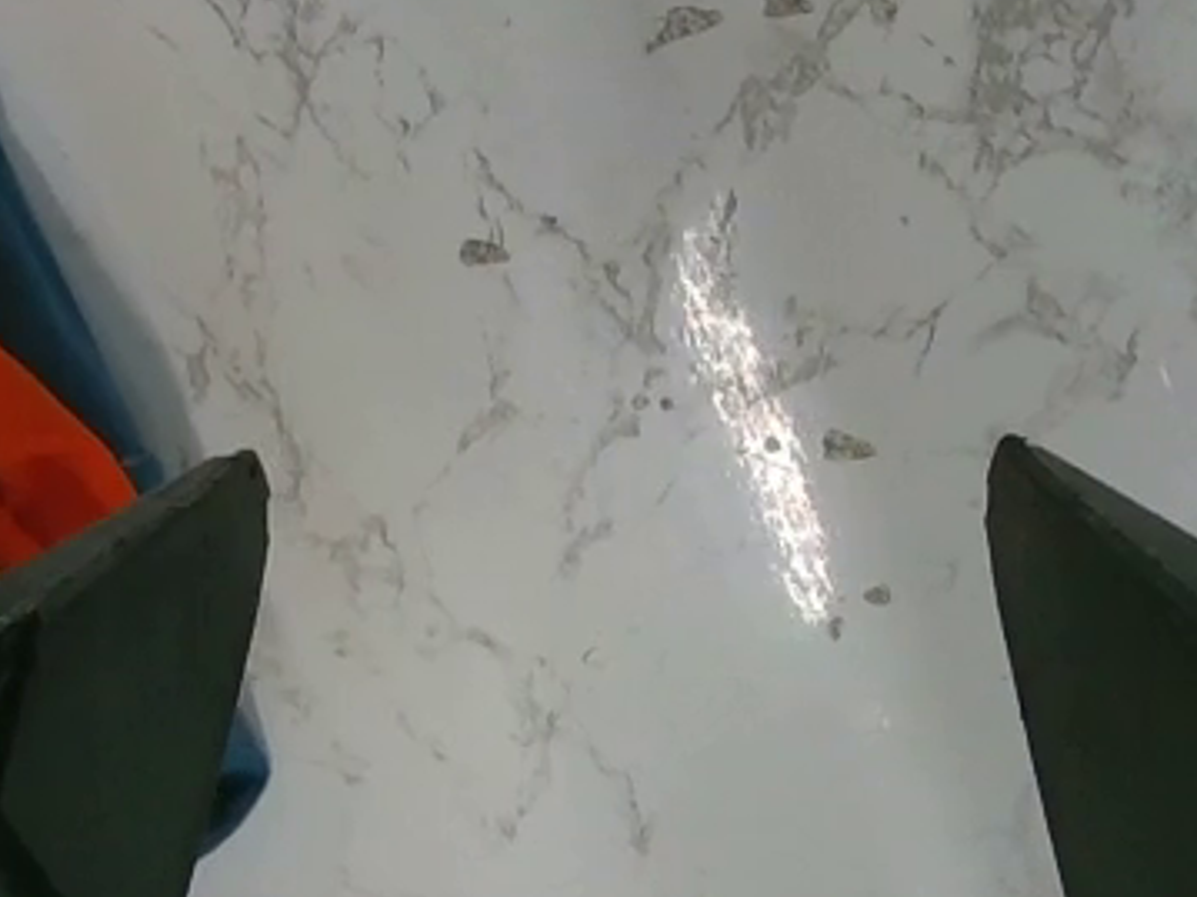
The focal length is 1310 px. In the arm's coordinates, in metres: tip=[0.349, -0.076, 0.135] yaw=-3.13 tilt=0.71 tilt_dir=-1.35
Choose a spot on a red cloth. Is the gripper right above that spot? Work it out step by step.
Red cloth: pixel (11, 465)
Where the gripper would land: (737, 296)
Error right in the image ~ -0.138 m
Error up in the image ~ -0.029 m
Image right, in the arm's axes = (cos(yaw), sin(yaw)) = (cos(-3.13), sin(-3.13)) = (-1.000, -0.012)
Image up, in the arm's axes = (-sin(yaw), cos(yaw)) = (0.012, -1.000)
Move = error right * image right + error up * image up = -0.138 * (-1.000, -0.012) + (-0.029) * (0.012, -1.000) = (0.138, 0.031) m
New position = tip + move = (0.349, -0.076) + (0.138, 0.031) = (0.487, -0.045) m
Length of the move = sqrt(0.138**2 + 0.031**2) = 0.141 m
Lined up (within 0.02 m)? 0.141 >= 0.02, so no
